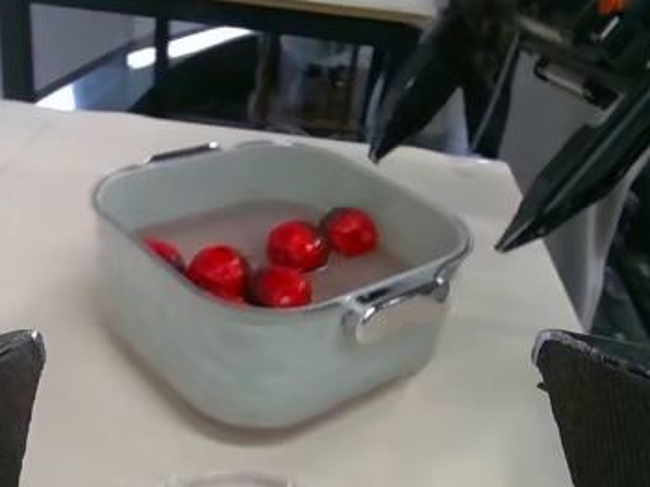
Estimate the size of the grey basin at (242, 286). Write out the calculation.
Physical size ≈ 16.6 cm
Edge pixels: (99, 294), (456, 276)
Size in pixels = sqrt((456 - 99)^2 + (294 - 276)^2) = 357 px
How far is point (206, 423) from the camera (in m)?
0.328
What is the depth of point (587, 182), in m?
0.276
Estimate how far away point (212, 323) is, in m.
0.293
